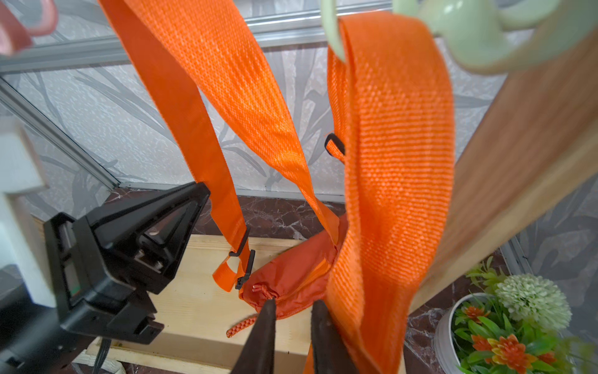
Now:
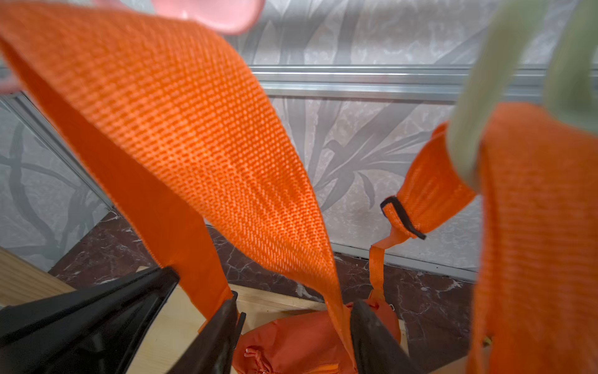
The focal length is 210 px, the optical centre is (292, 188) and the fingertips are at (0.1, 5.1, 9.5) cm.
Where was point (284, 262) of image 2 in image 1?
[261, 141]
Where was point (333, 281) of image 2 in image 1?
[301, 165]
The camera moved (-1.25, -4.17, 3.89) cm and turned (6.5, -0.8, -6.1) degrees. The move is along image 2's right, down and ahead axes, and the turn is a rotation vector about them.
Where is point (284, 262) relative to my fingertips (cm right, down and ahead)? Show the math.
Match in image 1: (261, 141)
Lens distortion: small, but non-square pixels can throw off triangulation
Estimated depth ≈ 9.7 cm
Right of the camera ≈ -0.4 cm
Down from the camera ≈ 3.2 cm
From the fingertips = (right, down, depth) - fingertips = (-0.4, 3.2, 9.7) - (0.1, 5.1, 9.5) = (-0.5, -1.9, 0.2) cm
Is that point where the fingertips would close? maybe
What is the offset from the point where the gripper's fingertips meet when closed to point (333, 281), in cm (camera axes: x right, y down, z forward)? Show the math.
Match in image 1: (301, 165)
Lens distortion: small, but non-square pixels can throw off triangulation
Estimated depth ≈ 10.0 cm
Right of the camera ≈ 2.0 cm
Down from the camera ≈ 4.1 cm
From the fingertips = (right, down, depth) - fingertips = (2.0, 4.1, 10.0) - (0.1, 5.1, 9.5) = (1.9, -1.0, 0.5) cm
Is that point where the fingertips would close? maybe
